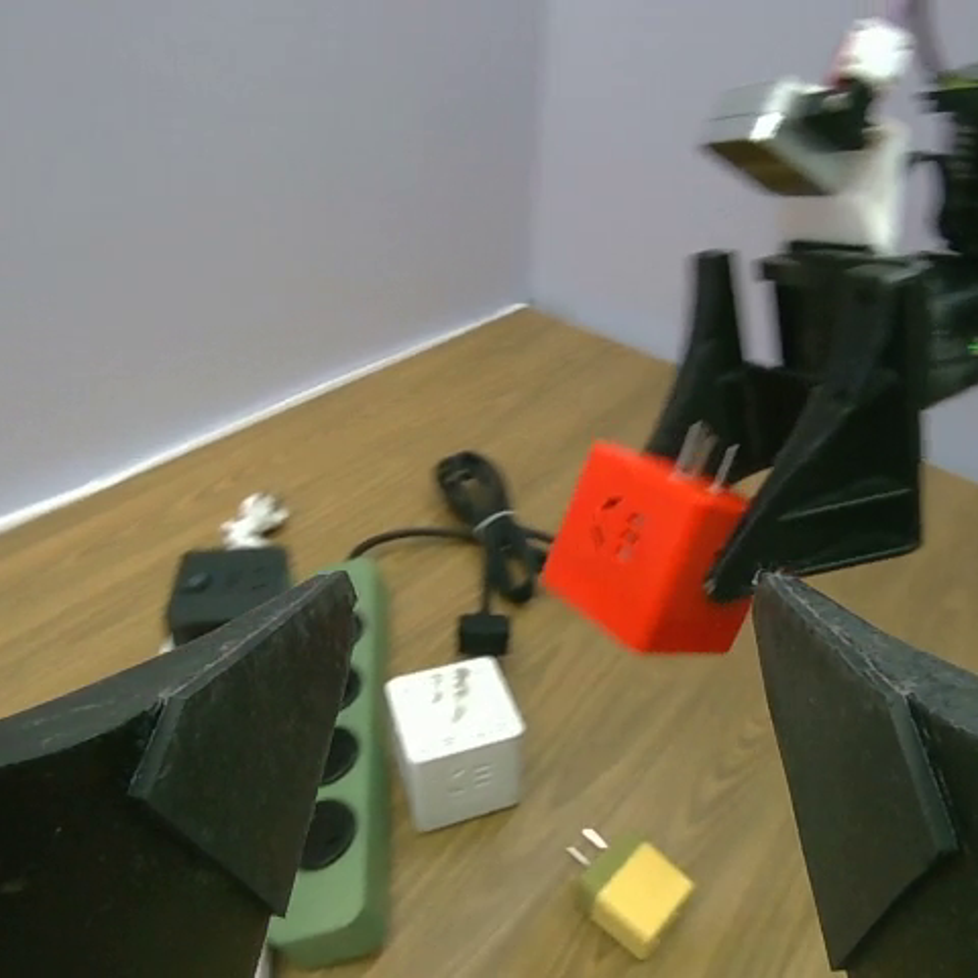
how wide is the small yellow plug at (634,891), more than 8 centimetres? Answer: no
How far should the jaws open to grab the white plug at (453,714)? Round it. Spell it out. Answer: six centimetres
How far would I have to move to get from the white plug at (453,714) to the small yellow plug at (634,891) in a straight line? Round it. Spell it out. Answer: twelve centimetres
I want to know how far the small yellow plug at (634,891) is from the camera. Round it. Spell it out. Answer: thirty-eight centimetres
